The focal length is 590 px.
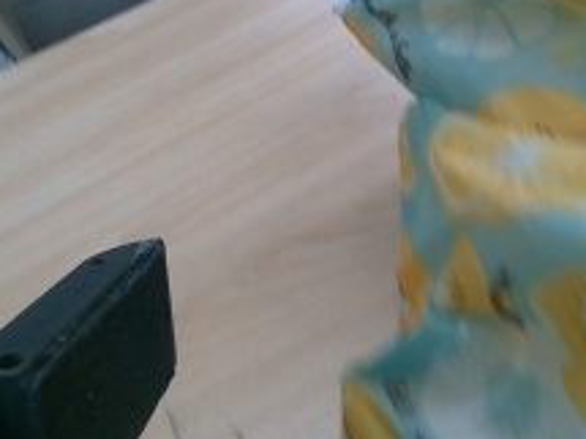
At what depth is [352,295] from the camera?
0.25 m

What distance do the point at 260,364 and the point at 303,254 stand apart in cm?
5.3

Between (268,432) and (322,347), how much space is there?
38 mm

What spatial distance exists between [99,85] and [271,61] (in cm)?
10.5

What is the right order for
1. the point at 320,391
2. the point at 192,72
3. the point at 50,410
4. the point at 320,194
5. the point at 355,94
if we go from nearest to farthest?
1. the point at 50,410
2. the point at 320,391
3. the point at 320,194
4. the point at 355,94
5. the point at 192,72

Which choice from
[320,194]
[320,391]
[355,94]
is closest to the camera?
[320,391]

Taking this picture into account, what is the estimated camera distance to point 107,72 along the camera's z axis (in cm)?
37.5

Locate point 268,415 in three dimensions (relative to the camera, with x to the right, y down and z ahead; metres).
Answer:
(-0.009, 0.074, 0.224)

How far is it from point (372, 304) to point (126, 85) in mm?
210

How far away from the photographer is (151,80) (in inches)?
14.21

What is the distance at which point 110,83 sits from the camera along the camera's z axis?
0.37 m

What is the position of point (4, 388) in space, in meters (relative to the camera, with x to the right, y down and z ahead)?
(-0.029, 0.017, 0.063)

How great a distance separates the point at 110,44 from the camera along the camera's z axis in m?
0.39

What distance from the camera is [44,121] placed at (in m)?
0.36

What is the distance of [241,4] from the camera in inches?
15.33

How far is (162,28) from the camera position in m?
0.39

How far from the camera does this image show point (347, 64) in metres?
0.33

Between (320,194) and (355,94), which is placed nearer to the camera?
(320,194)

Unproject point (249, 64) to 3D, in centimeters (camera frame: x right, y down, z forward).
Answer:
(-2.4, -9.0, 35.1)

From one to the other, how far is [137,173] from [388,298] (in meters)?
0.15

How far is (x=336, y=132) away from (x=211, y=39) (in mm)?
120

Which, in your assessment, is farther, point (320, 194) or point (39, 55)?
point (39, 55)
